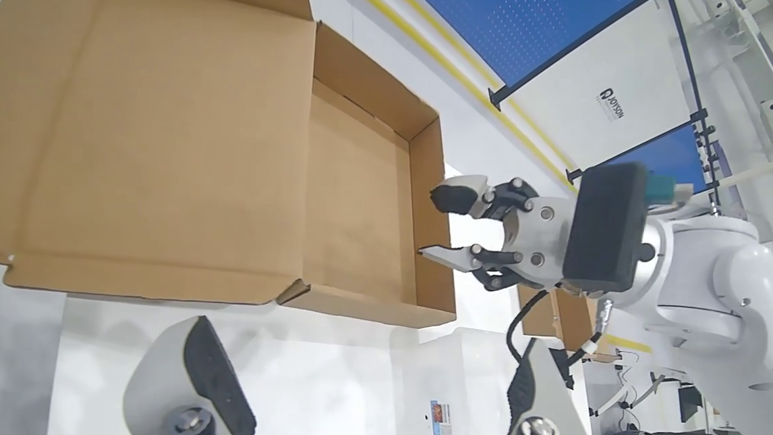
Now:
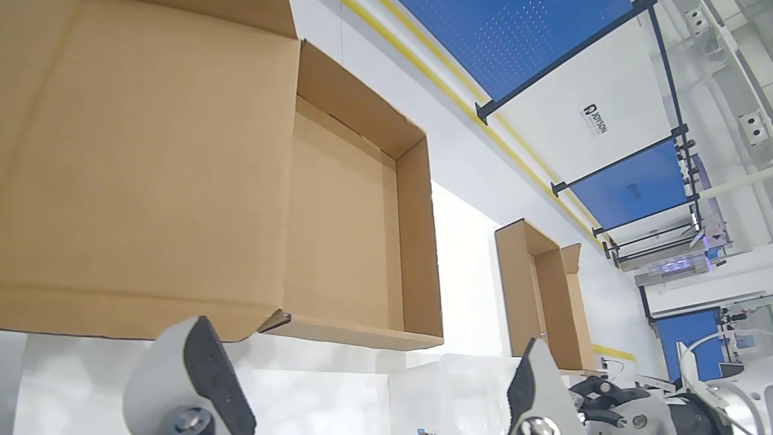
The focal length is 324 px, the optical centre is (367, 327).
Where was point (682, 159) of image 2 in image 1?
[701, 145]
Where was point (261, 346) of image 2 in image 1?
[280, 316]
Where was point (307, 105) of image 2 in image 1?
[323, 86]
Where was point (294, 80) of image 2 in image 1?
[310, 60]
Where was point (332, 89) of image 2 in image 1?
[346, 70]
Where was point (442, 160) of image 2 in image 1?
[454, 147]
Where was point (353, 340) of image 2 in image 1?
[367, 314]
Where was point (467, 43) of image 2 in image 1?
[480, 27]
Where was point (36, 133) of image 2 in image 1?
[69, 112]
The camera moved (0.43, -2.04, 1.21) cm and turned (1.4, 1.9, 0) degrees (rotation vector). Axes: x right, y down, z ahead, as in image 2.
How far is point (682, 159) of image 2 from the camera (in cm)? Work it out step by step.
Match in image 1: (701, 145)
Lens distortion: too large to triangulate
Depth ~ 334.1 cm
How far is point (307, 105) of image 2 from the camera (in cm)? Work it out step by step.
Match in image 1: (323, 86)
Lens distortion: small
Corrected for the turn = (323, 86) rotated by (-1.4, -1.9, 0) degrees = (313, 97)
Parallax in y = 97 - 105 = -8 px, too small to triangulate
Depth ~ 42.1 cm
